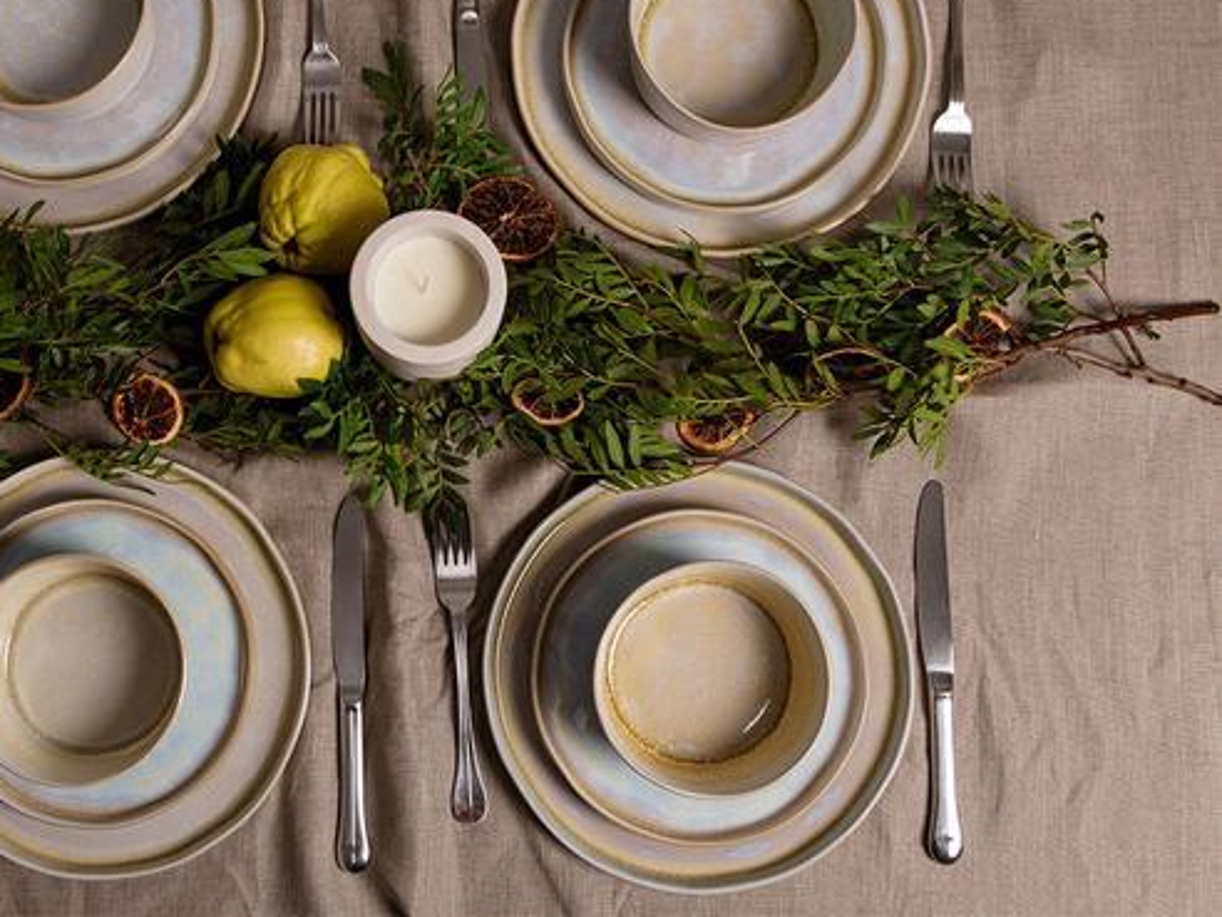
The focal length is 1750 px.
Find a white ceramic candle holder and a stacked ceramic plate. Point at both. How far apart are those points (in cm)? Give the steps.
White ceramic candle holder: at (428, 294), depth ≈ 99.8 cm
Stacked ceramic plate: at (699, 677), depth ≈ 108.0 cm
Gap across the image ≈ 28.7 cm
Depth gap = 108.0 - 99.8 = 8.2 cm
Straight-line distance = sqrt(gap across the image^2 + depth gap^2) = sqrt(28.7^2 + 8.2^2) = 29.8 cm
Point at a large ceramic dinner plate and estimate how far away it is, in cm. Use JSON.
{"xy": [699, 836], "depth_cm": 108.3}
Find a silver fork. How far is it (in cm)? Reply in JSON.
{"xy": [455, 607], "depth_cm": 109.9}
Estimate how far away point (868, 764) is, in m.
1.090
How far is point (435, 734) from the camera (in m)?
1.106
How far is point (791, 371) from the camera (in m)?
1.076
